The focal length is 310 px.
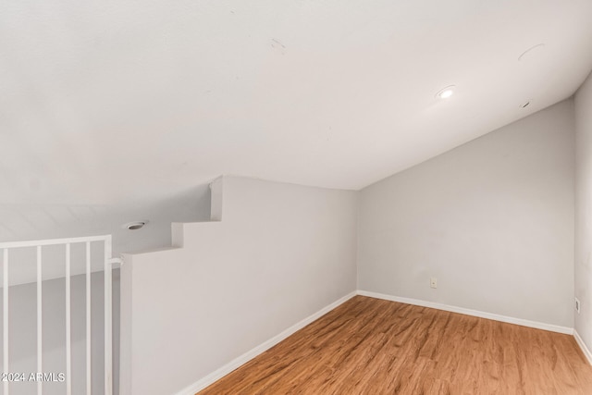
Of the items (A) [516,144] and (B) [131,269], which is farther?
(A) [516,144]

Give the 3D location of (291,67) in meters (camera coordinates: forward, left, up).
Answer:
(1.31, 0.02, 0.55)

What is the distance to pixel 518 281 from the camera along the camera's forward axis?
10.9 feet

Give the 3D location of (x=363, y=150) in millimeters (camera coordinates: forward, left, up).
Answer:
(2693, -582, 404)

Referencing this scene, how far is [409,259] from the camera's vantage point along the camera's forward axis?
3908mm

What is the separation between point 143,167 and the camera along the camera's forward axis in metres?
1.76

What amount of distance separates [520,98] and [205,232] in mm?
2779

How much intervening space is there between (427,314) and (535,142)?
214 cm

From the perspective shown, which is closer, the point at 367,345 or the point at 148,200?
the point at 148,200

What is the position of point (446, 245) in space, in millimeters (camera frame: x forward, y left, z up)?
(3689, -1763, -564)

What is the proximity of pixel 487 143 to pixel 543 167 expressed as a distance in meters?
0.57

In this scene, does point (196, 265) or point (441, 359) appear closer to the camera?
point (196, 265)

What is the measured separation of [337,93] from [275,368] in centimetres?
199

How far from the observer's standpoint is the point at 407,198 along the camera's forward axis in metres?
3.93

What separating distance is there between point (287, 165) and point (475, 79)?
1.38 m

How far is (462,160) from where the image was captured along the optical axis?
11.8ft

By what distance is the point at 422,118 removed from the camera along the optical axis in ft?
7.83

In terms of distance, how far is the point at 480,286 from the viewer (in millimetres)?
3494

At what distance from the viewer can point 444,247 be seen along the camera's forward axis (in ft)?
12.1

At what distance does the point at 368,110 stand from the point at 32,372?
325 cm

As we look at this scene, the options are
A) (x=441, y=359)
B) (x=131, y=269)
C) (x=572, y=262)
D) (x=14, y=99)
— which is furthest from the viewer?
(x=572, y=262)

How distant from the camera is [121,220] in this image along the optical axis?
251 centimetres

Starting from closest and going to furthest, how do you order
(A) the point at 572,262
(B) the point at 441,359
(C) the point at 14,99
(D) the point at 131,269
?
(C) the point at 14,99
(D) the point at 131,269
(B) the point at 441,359
(A) the point at 572,262
